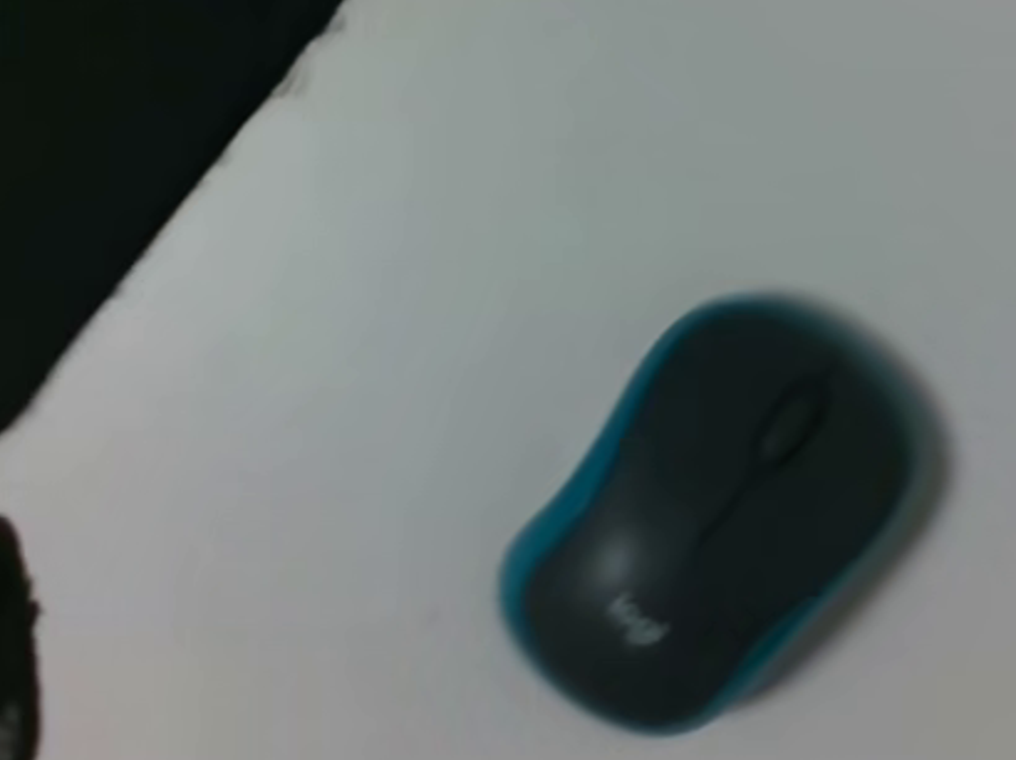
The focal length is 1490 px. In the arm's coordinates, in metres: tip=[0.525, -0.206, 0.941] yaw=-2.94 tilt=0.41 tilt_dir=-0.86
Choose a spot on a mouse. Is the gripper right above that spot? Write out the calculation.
Mouse: pixel (752, 481)
Where the gripper would land: (744, 369)
Gap right in the image ≈ 0.002 m
Gap up in the image ≈ -0.021 m
Image right, in the arm's axes = (cos(yaw), sin(yaw)) = (cos(-2.94), sin(-2.94)) = (-0.980, -0.200)
Image up, in the arm's axes = (-sin(yaw), cos(yaw)) = (0.200, -0.980)
Move = gap right × image right + gap up × image up = 0.002 × (-0.980, -0.200) + (-0.021) × (0.200, -0.980) = (-0.006, 0.020) m
Goal = tip + move = (0.525, -0.206) + (-0.006, 0.020) = (0.519, -0.186) m
Length of the move = √((-0.006)² + 0.020²) = 0.021 m
Lined up (within 0.02 m)? 0.021 ≥ 0.02, so no
